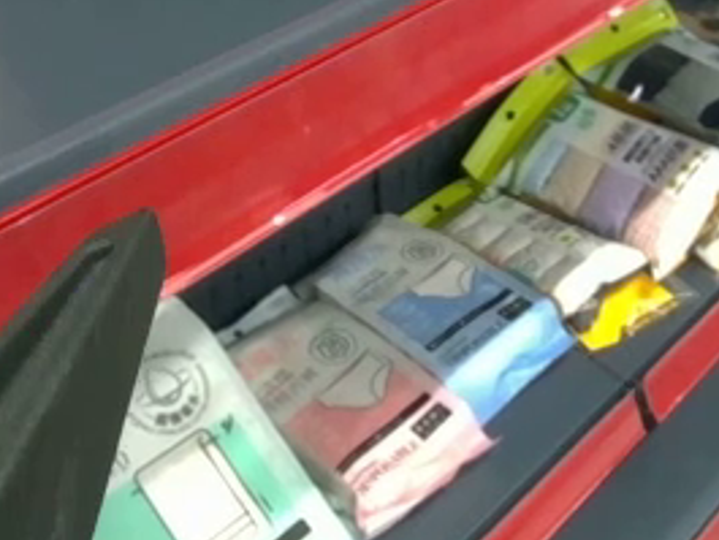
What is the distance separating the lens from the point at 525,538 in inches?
24.91

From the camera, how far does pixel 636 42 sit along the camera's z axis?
0.86 m

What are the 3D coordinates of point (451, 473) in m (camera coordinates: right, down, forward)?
(0.067, 0.147, 0.630)

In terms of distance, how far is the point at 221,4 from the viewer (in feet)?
0.94

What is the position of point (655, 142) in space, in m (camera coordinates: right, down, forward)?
(0.268, -0.114, 0.778)

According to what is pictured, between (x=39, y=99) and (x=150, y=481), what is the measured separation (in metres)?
0.34

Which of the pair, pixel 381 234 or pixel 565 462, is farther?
pixel 381 234

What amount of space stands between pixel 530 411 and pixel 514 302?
87 mm

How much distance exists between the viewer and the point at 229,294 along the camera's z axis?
30.11 inches

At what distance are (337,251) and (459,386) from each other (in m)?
0.23

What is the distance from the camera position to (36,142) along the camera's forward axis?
0.772 feet

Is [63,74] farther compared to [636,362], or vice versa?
[636,362]

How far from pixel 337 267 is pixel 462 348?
0.15 m

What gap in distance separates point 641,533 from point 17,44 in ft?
3.01

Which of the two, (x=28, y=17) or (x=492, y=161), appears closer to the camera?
(x=28, y=17)

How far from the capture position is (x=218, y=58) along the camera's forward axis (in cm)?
26.0

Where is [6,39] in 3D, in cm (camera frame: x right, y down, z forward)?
(-10.7, -7.1, 28.2)

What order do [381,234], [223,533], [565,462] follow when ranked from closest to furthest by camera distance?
[223,533], [565,462], [381,234]

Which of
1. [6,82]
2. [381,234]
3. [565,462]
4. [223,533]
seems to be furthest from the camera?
[381,234]

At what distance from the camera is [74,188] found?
0.23 metres

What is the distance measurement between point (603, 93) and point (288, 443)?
0.46 meters

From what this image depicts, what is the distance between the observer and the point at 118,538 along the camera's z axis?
0.53m

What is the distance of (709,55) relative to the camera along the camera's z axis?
2.707 feet
